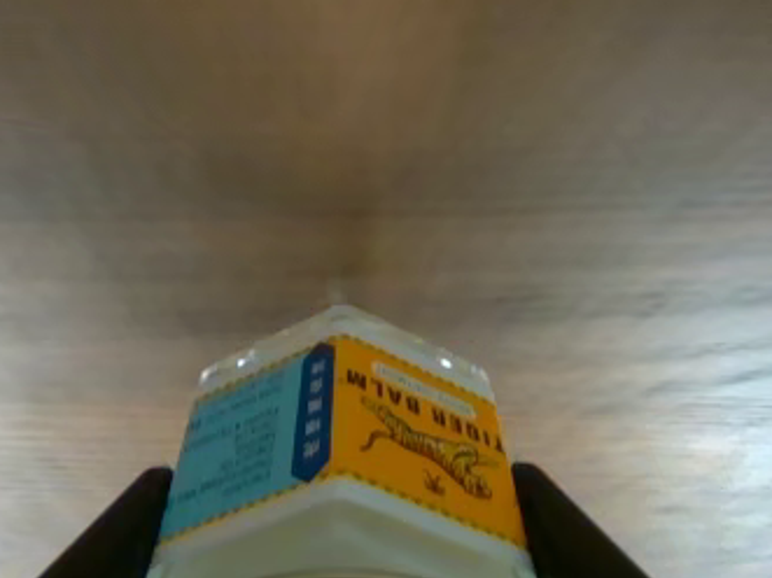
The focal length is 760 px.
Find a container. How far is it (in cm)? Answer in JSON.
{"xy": [339, 504], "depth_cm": 7.0}
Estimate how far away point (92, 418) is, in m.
0.144
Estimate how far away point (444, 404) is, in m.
0.087
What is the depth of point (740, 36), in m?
0.116
